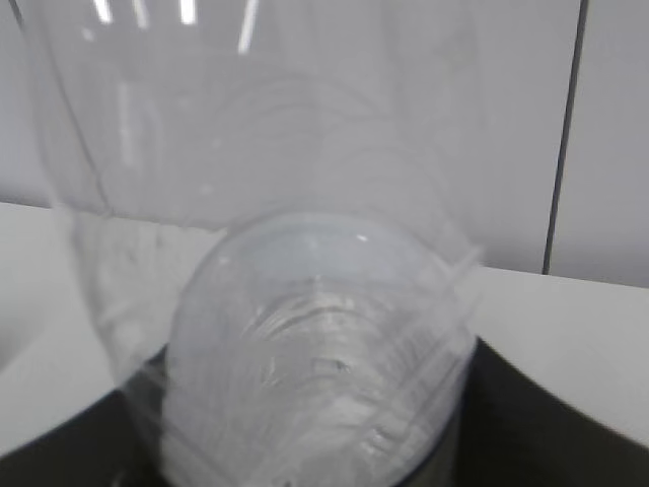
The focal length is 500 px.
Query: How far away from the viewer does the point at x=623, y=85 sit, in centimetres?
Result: It's roughly 27.8 cm from the lens.
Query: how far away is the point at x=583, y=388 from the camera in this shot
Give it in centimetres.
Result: Estimated at 27.5 cm.
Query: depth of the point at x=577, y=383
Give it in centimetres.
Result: Depth: 27.8 cm.
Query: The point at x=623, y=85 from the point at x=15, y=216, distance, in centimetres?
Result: approx 56.1 cm
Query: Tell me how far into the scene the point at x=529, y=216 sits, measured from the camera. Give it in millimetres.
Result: Looks like 346 mm.
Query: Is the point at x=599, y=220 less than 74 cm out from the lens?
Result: yes
